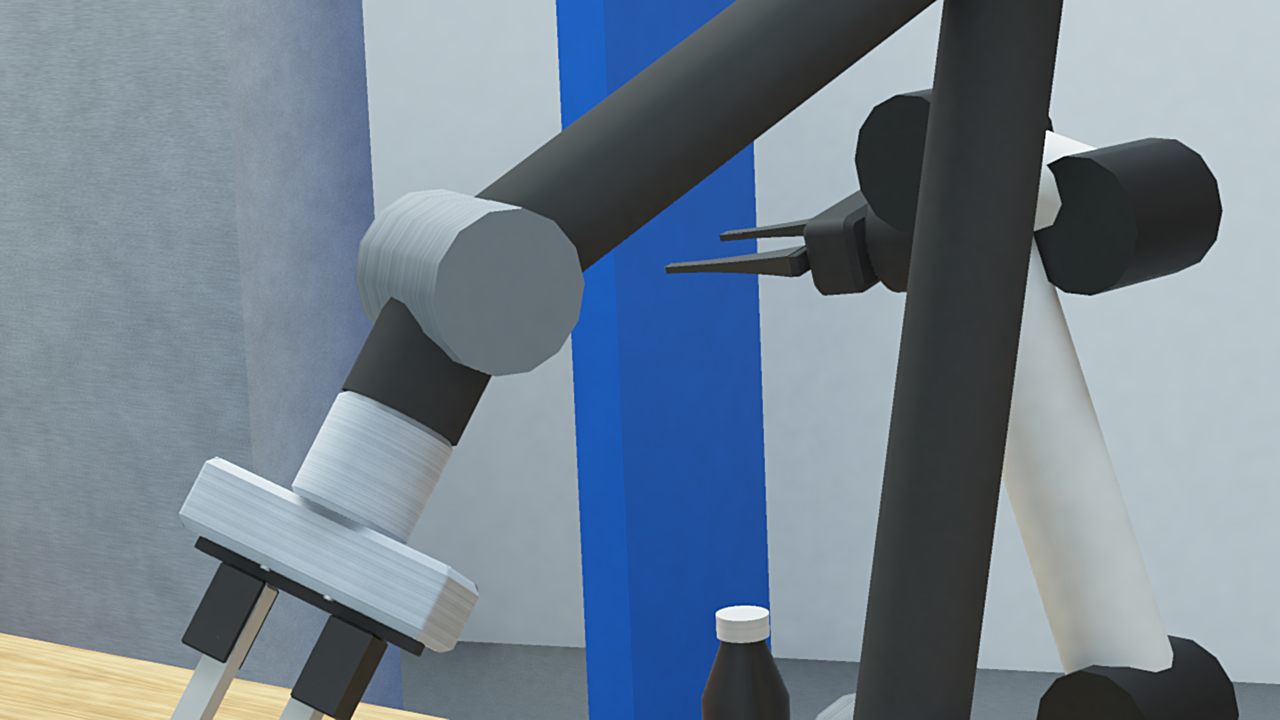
Input: Distance from camera: which is greater, the spot at (1177, 716) or the spot at (1031, 706)? Return JSON.
Output: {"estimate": "spot at (1031, 706)"}
Input: Estimate depth: the spot at (68, 243). Give it in feet. Return JSON.
Output: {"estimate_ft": 13.6}
Input: Distance from the spot at (1020, 685) to the spot at (1153, 105)? Give it in feet. Return JSON.
Output: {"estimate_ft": 3.2}
